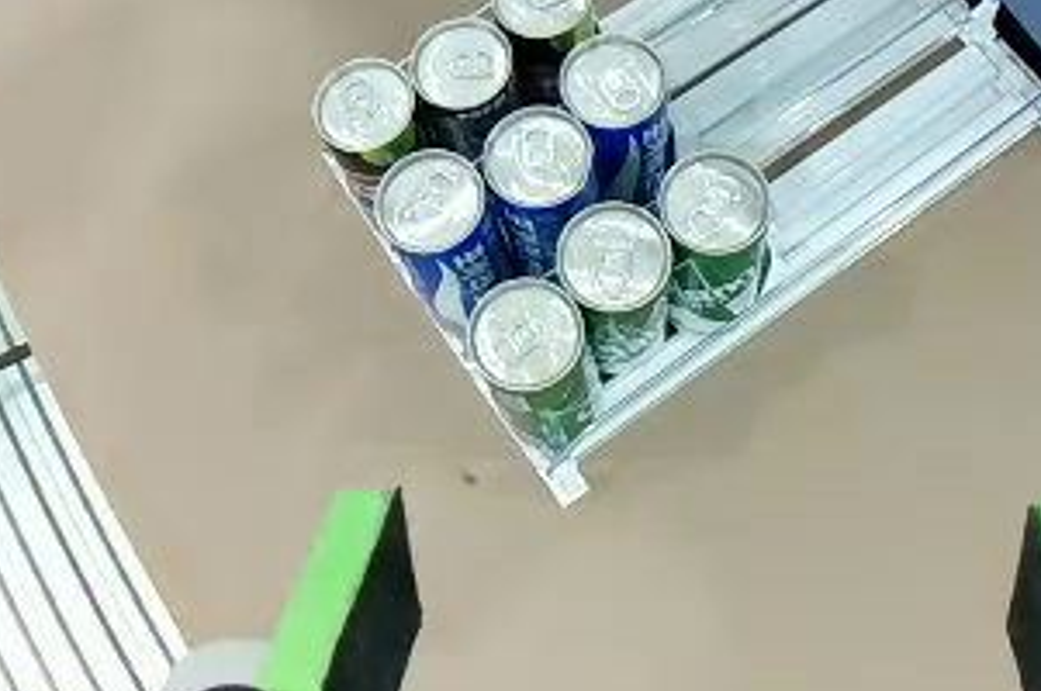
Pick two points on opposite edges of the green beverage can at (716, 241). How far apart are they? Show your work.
Actual size ≈ 4.2 cm
Opposite edges: (672, 241), (766, 241)
Size in the image = 766 - 672 = 94 px
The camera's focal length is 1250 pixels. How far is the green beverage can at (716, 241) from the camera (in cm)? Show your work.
Depth = focal length · actual size / size in the image = 1250 · 4.2 / 94 = 55.9 cm
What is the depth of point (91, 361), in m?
0.68
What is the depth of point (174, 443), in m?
0.66
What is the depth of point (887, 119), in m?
0.73
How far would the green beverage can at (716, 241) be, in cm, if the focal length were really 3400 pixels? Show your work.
Depth = focal length · actual size / size in the image = 3400 · 4.2 / 94 = 151.9 cm
